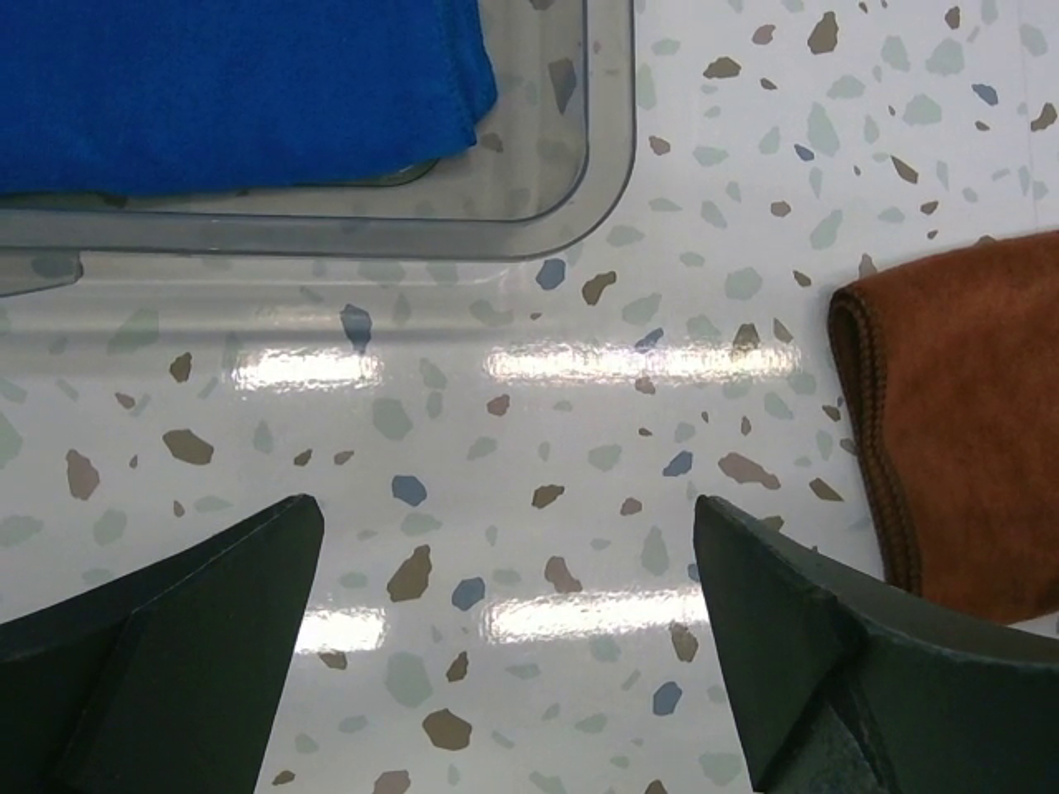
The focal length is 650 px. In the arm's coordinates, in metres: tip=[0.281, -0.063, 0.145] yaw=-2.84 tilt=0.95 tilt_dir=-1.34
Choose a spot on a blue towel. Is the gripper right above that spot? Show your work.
Blue towel: at (134, 98)
Spot straight below the gripper: (485, 489)
Error right in the image ~ -0.136 m
Error up in the image ~ 0.149 m
Image right, in the arm's axes = (cos(yaw), sin(yaw)) = (cos(-2.84), sin(-2.84)) = (-0.955, -0.297)
Image up, in the arm's axes = (-sin(yaw), cos(yaw)) = (0.297, -0.955)
Move = error right * image right + error up * image up = -0.136 * (-0.955, -0.297) + 0.149 * (0.297, -0.955) = (0.174, -0.102) m
Target = tip + move = (0.281, -0.063) + (0.174, -0.102) = (0.455, -0.165) m
Length of the move = sqrt(0.174**2 + (-0.102)**2) = 0.202 m
Lined up (within 0.02 m)? 0.202 >= 0.02, so no
